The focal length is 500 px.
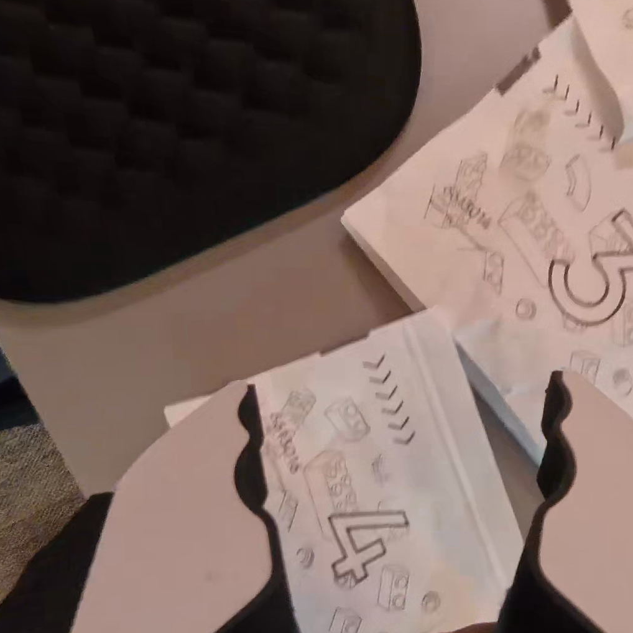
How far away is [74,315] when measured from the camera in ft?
0.67

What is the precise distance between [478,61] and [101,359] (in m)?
0.17

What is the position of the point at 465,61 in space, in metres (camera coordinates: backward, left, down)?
(-0.190, -0.055, -0.087)

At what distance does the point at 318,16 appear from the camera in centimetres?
18.0

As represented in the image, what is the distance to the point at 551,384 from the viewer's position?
0.386 ft

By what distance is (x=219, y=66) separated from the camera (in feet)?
0.60

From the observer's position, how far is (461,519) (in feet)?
0.57

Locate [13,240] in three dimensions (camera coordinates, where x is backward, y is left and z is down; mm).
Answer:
(-188, 92, -20)

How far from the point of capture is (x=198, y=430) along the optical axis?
0.11 meters

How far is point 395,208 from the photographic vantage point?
0.18m

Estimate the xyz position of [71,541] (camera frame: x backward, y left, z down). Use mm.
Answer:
(-82, 38, 36)

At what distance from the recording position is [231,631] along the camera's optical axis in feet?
0.20

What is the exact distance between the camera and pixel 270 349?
0.19 m
